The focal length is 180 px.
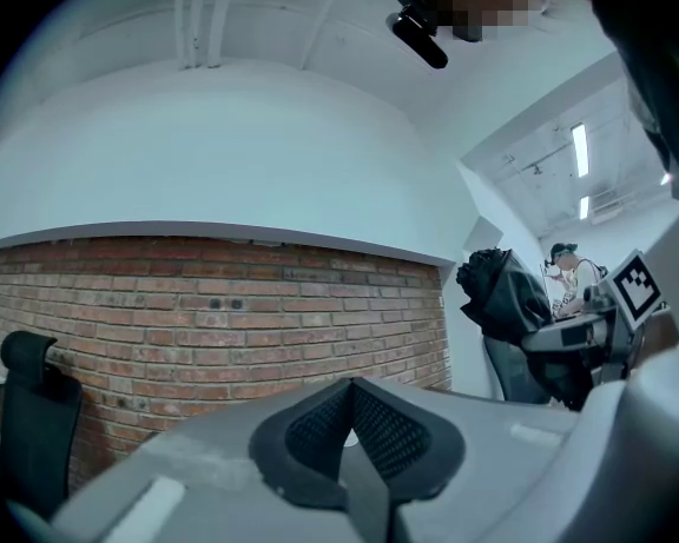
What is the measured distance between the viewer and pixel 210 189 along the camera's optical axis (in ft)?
1.575

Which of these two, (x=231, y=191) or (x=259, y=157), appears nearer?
(x=231, y=191)

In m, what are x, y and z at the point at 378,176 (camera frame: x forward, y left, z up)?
(0.803, -0.188, 0.466)

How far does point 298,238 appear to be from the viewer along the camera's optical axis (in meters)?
0.607

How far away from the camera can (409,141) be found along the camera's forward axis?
1088 mm

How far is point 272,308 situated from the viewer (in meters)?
0.587

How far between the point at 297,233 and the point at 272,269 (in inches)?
6.43

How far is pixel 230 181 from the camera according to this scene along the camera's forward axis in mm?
513

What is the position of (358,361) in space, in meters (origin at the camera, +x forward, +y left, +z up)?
(0.647, -0.076, -0.354)

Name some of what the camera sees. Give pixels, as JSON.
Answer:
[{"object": "folded umbrella", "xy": [496, 303]}]

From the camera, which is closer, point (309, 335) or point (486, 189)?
point (309, 335)

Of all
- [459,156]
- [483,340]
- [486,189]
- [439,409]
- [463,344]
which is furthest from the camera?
[486,189]

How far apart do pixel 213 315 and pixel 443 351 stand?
1.097m

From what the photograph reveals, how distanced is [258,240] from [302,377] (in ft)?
1.705

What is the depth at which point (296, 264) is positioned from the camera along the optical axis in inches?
26.31

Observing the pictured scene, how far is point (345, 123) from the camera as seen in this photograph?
861 millimetres

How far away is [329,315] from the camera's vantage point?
2.165 feet

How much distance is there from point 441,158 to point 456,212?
0.449 metres
